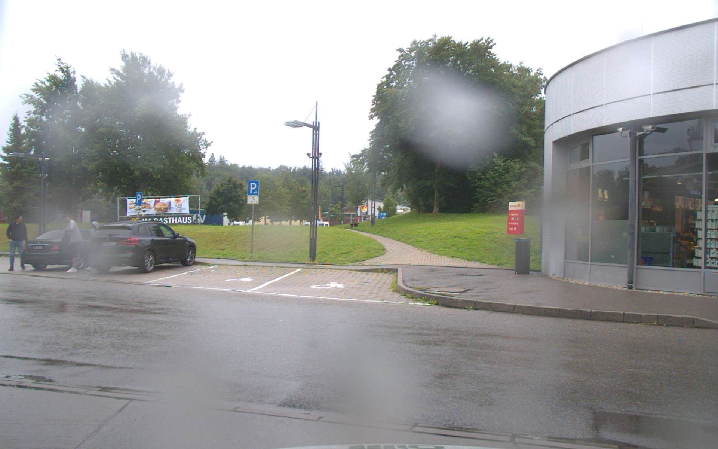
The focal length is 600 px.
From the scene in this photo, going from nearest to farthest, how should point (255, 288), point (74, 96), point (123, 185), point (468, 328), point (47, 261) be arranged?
point (468, 328), point (255, 288), point (47, 261), point (74, 96), point (123, 185)

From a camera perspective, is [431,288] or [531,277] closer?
[431,288]

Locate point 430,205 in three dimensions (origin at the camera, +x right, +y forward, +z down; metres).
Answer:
(5.47, 50.49, -1.26)

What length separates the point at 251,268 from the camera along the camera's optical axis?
21.1 m

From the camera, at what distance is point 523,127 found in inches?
1655

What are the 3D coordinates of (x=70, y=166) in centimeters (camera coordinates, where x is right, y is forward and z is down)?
(-2477, 5072, -438)

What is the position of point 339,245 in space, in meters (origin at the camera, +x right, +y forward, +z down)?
(-1.09, 26.19, 1.02)

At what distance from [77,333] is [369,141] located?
124ft

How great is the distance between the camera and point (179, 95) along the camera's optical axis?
57.0 metres

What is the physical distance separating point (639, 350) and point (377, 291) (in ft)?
24.4

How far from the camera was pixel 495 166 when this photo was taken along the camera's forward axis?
136 ft

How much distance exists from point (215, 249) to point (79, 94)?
3296 centimetres

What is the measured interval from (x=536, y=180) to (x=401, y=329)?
3421 centimetres

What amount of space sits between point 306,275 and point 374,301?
6.13 meters

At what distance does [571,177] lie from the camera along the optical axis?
16.9 meters

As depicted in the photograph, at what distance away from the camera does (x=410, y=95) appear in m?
42.2

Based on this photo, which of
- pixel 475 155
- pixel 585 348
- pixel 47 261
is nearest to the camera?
pixel 585 348

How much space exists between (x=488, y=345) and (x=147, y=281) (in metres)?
12.4

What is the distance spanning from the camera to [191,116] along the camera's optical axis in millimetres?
62594

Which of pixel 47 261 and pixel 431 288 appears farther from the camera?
pixel 47 261

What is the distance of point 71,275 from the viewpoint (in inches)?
766

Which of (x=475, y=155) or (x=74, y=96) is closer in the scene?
(x=475, y=155)

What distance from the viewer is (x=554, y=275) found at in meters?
16.9
